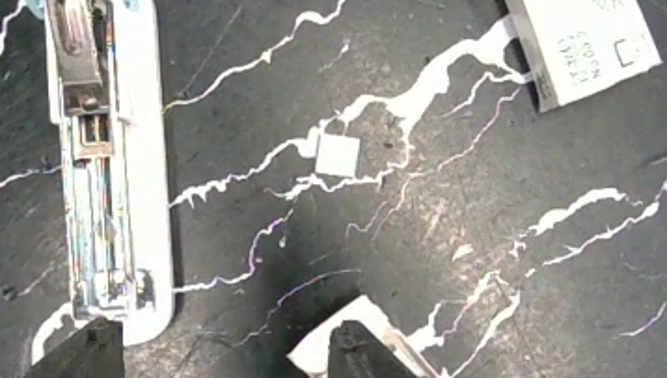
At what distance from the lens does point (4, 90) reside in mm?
238

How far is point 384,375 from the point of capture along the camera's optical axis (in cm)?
10.9

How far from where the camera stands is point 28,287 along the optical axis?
0.236 meters

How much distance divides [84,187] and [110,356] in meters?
0.100

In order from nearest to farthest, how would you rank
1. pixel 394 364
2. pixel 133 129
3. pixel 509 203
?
pixel 394 364 → pixel 133 129 → pixel 509 203

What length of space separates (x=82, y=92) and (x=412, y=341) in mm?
116

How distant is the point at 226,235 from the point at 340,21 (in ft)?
0.231

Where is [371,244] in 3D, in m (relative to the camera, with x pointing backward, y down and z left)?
(-0.236, 0.016, -0.010)

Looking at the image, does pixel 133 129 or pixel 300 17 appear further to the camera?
pixel 300 17

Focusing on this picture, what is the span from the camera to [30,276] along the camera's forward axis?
23.6cm

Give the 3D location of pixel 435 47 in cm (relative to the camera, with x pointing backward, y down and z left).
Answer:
(-23.8, -4.0, -2.8)

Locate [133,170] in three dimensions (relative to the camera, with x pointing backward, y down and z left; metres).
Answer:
(-0.218, -0.005, 0.055)

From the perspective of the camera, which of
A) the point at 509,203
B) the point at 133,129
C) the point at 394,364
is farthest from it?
the point at 509,203

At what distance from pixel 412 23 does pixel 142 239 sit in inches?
3.90

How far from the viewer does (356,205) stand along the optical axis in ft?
0.777

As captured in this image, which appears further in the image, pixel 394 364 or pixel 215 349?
pixel 215 349

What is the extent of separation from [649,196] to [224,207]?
12.1cm

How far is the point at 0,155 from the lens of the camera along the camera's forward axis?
0.237 m

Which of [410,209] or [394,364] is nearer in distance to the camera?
[394,364]

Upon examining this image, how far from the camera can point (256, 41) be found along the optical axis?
23.8 centimetres

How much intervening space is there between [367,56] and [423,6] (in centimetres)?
2.1

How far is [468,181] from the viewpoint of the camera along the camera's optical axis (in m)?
0.237

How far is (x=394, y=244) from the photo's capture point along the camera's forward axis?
0.776ft
